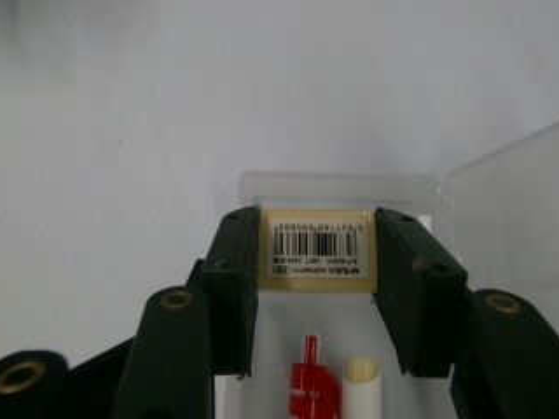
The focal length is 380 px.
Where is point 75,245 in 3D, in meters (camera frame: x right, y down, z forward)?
(-0.079, 0.014, 0.147)

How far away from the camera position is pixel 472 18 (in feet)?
0.622

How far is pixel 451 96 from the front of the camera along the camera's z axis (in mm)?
173

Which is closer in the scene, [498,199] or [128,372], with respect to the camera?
[128,372]

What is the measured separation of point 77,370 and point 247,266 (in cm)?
3.5

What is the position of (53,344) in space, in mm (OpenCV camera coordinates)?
(-81, 49, 135)

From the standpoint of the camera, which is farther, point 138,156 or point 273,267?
point 138,156

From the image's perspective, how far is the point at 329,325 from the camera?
0.138 m

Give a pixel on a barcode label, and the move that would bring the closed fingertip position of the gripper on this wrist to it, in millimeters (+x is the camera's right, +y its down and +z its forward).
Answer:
(315,238), offset (0, 1, -16)

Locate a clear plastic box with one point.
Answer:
(341, 185)

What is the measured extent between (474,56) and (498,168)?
7.1 cm

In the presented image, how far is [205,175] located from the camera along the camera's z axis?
158 mm

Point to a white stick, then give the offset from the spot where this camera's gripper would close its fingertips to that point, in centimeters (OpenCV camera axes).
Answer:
(364, 381), offset (1.8, 4.8, 0.7)

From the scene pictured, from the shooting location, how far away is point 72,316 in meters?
0.138

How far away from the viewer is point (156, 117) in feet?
0.549

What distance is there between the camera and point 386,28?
18.7 cm

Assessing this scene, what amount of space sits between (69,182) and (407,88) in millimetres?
154

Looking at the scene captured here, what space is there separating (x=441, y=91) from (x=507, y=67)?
0.037 metres

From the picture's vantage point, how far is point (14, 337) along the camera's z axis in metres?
0.136

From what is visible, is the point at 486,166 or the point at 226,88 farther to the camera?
the point at 226,88
